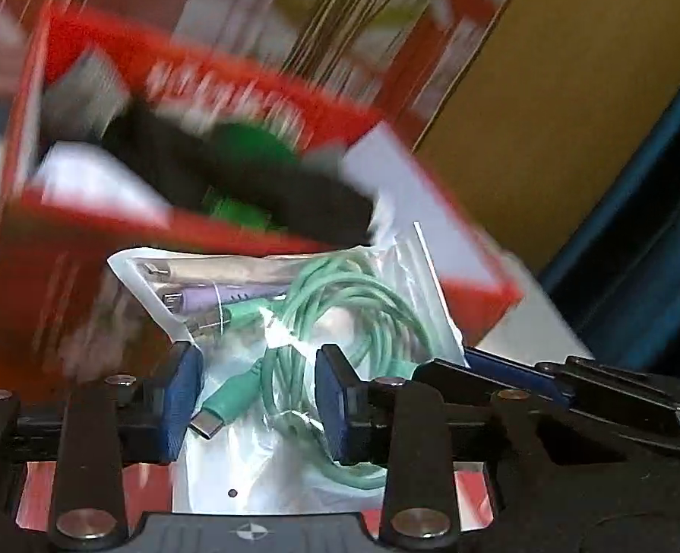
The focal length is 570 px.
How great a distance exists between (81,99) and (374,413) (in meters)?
0.314

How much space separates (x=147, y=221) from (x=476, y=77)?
671mm

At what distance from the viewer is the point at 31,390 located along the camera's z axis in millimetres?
256

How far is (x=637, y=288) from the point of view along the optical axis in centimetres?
66.5

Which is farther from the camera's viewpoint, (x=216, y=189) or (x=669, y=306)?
(x=669, y=306)

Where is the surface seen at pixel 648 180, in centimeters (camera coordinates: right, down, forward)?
(45.7, -12.4, 72.8)

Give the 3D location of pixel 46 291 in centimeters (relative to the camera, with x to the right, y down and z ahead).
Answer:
(-12.3, 0.9, 21.6)

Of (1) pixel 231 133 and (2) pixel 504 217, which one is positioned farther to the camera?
(2) pixel 504 217

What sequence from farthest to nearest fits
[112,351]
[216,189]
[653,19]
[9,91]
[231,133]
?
[653,19] → [9,91] → [231,133] → [216,189] → [112,351]

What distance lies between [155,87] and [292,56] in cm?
30.7

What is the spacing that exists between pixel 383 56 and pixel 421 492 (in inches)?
27.69

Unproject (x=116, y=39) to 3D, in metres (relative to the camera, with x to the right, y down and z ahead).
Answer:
(-0.156, -0.169, 0.353)

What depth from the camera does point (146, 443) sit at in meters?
0.091

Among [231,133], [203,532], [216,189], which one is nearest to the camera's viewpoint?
[203,532]

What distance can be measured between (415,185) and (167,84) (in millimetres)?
208

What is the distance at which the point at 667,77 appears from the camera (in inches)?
29.71

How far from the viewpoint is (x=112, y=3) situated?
0.528m

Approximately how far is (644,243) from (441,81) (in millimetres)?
388

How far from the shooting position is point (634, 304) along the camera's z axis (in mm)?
661

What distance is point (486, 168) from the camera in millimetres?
845

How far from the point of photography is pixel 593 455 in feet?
0.271

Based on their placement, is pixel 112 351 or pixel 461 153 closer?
pixel 112 351

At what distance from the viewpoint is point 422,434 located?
8.7 centimetres
